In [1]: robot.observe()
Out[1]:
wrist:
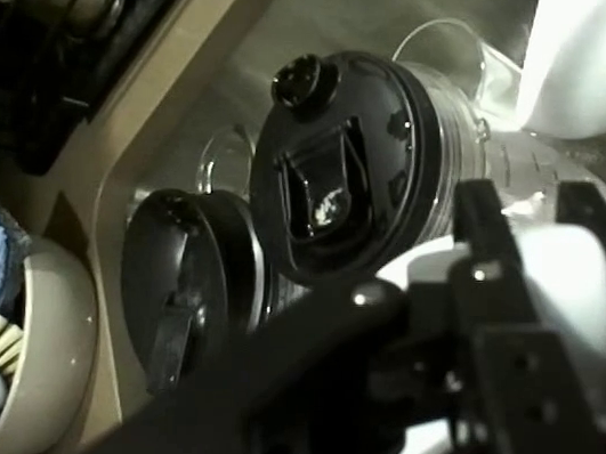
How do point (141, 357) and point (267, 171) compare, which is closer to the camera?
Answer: Point (267, 171).
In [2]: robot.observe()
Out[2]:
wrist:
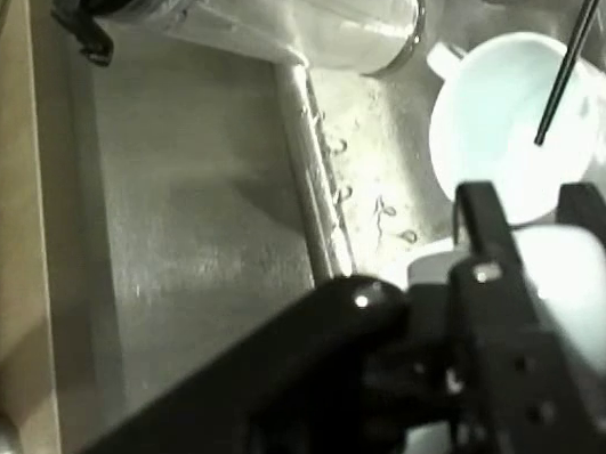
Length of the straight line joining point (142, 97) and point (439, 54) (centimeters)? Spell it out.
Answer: Eighteen centimetres.
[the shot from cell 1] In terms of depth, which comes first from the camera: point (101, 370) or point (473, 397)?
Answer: Point (473, 397).
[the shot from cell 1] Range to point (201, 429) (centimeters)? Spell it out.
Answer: Ten centimetres.
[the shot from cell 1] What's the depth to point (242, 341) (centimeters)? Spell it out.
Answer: Eleven centimetres.
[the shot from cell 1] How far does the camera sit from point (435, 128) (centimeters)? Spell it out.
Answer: Thirty-one centimetres.
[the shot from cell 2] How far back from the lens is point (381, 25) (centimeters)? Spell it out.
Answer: Forty-nine centimetres.
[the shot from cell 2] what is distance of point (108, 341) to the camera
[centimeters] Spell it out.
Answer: Forty-three centimetres.
